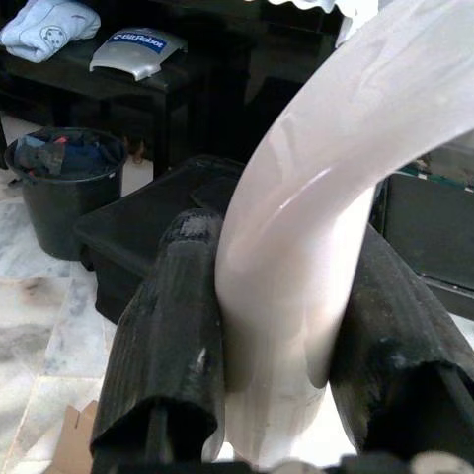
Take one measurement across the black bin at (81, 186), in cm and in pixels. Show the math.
Real size ≈ 25.0 cm
Edges: (26, 208), (122, 170)
Size in pixels = √((122 − 26)² + (208 − 170)²) = 103 px
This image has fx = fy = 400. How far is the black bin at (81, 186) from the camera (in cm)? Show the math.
Distance = focal length × real size ÷ size in pixels = 400 × 25.0 ÷ 103 = 97.1 cm
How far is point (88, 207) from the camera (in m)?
0.929
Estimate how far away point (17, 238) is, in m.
1.074
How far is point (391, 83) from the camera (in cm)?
6.8
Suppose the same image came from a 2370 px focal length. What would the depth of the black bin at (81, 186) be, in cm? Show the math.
Distance = focal length × real size ÷ size in pixels = 2370 × 25.0 ÷ 103 = 575.2 cm
